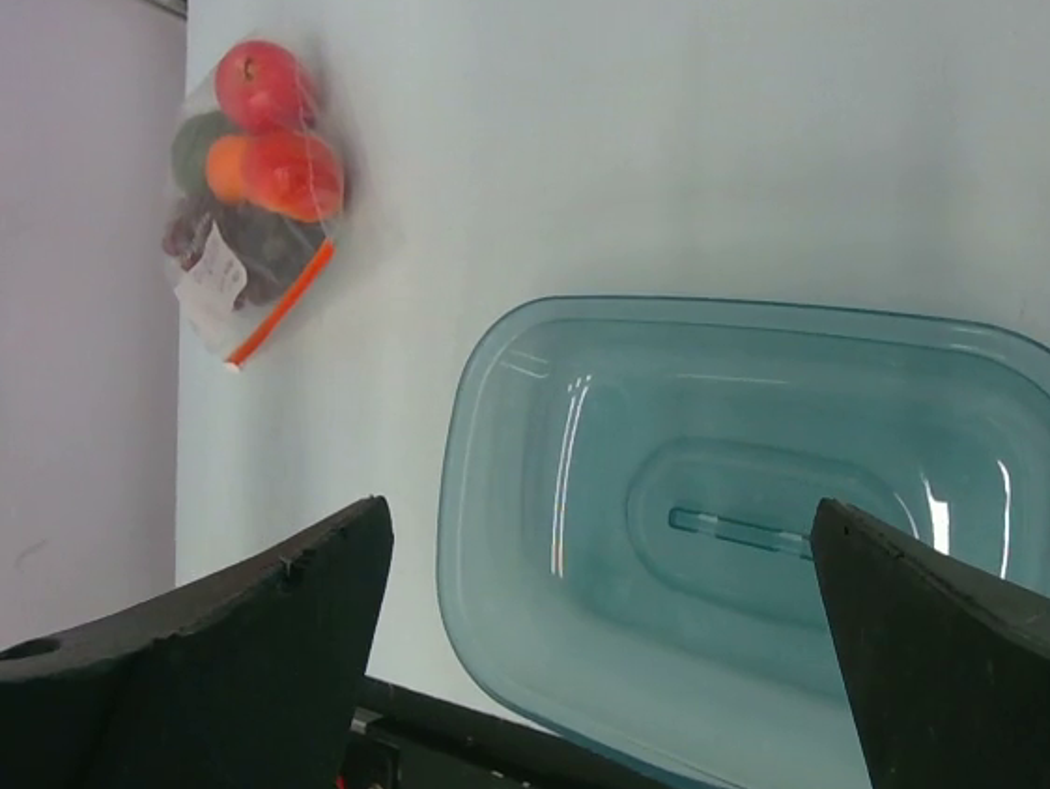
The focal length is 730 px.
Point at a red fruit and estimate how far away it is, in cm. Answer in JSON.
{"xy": [264, 85], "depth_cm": 63.8}
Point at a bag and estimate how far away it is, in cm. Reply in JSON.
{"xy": [255, 163], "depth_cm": 61.5}
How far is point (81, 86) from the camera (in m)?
0.766
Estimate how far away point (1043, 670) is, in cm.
6.9
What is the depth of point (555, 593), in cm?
53.2
